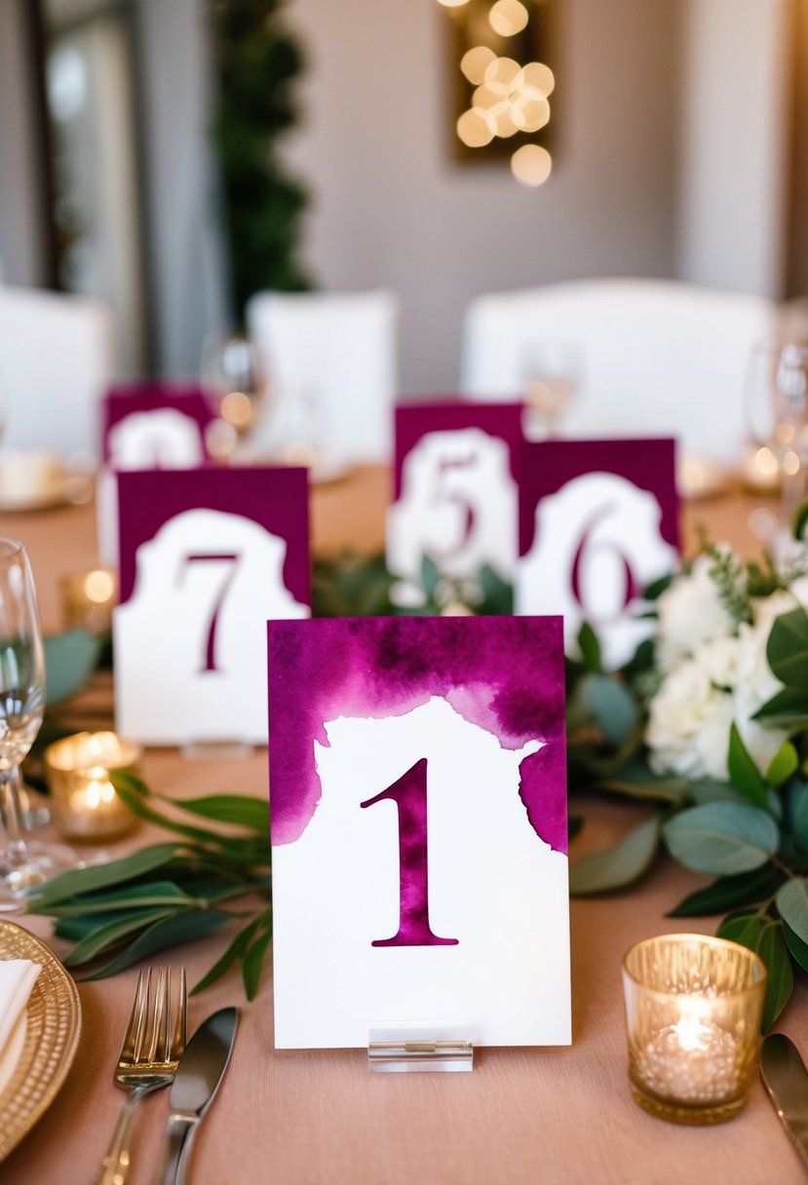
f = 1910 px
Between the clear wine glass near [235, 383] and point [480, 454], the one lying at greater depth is the clear wine glass near [235, 383].
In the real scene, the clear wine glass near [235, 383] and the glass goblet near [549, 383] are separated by 0.4 m, point to point.
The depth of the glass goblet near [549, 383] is 2.6 m.
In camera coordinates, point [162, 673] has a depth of 1.8 m.
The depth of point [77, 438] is 3.1 m.
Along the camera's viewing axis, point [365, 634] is 1.5 m out.
